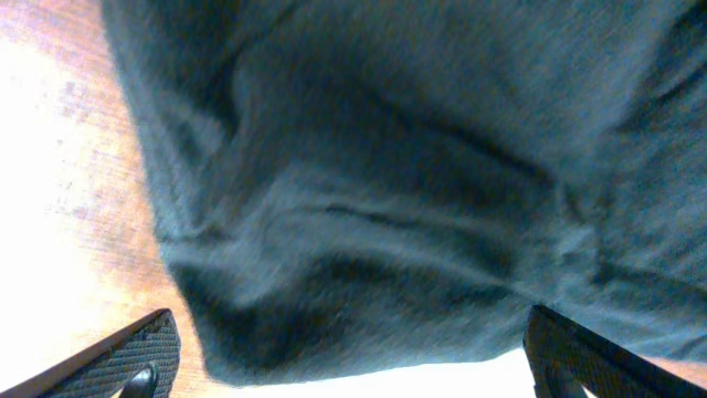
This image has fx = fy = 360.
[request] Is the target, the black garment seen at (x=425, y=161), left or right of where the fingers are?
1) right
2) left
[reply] 1) right
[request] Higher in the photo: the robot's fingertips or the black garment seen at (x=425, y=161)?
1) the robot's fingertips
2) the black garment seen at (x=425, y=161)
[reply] 2) the black garment seen at (x=425, y=161)
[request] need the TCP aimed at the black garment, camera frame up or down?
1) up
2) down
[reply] 1) up
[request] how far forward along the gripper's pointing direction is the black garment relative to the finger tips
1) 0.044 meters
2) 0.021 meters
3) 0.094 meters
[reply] 2) 0.021 meters
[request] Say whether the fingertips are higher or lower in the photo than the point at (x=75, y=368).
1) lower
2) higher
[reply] 2) higher
